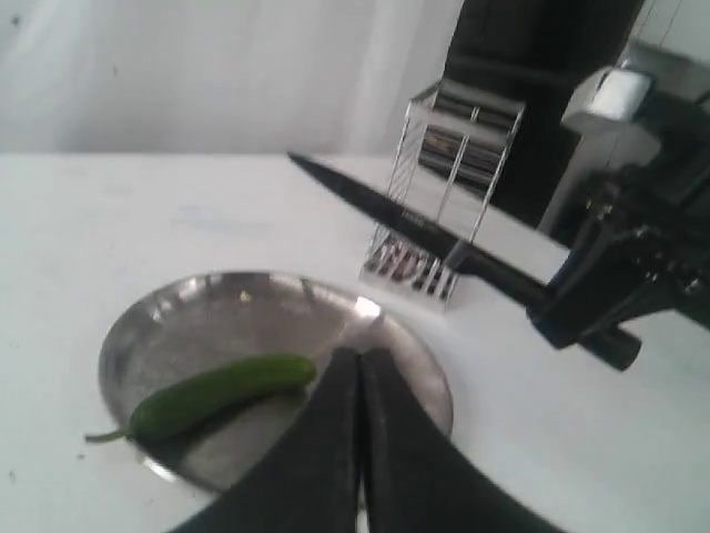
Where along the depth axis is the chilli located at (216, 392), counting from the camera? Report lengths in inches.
About 14.2 in
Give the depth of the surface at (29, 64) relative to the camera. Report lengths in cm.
About 71.4 cm
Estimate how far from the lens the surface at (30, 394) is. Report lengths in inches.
About 13.5 in
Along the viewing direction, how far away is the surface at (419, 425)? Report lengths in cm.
About 8.4 cm
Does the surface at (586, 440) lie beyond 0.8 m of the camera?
No
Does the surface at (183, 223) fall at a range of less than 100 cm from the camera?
Yes
